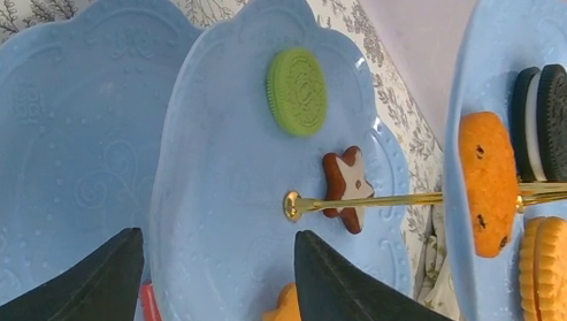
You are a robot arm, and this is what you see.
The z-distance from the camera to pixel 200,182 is 7.6 inches.
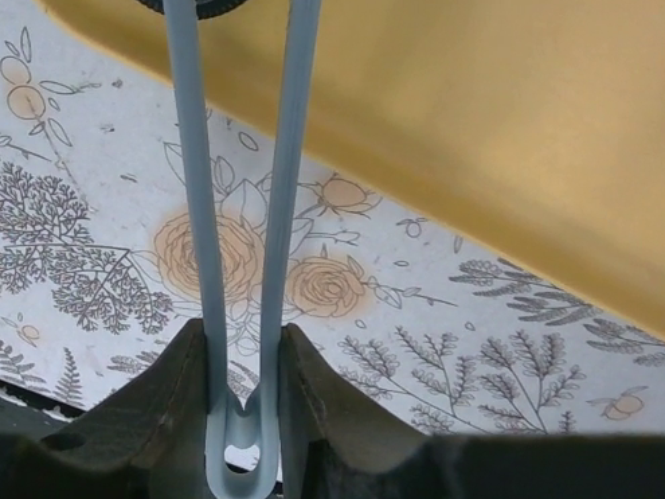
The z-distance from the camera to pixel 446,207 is 7.0 inches.
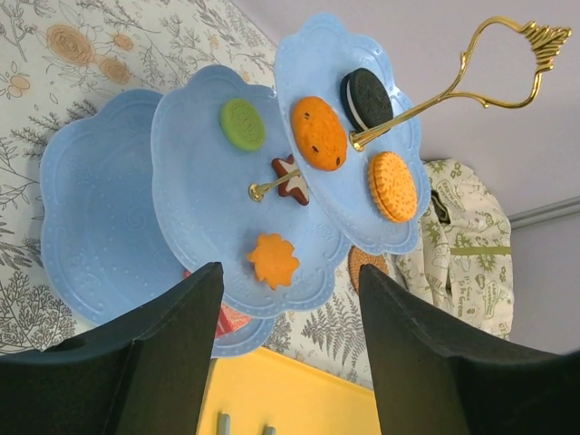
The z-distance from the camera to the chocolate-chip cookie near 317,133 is 8.4 inches.
